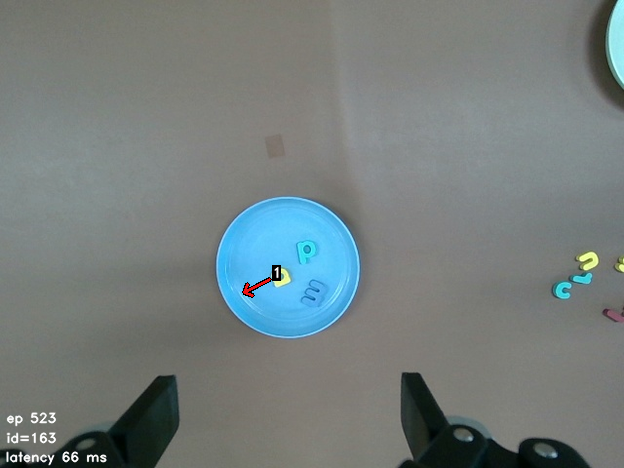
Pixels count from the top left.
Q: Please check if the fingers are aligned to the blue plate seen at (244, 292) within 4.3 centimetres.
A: No.
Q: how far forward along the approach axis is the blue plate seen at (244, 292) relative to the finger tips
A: Approx. 37.4 centimetres.
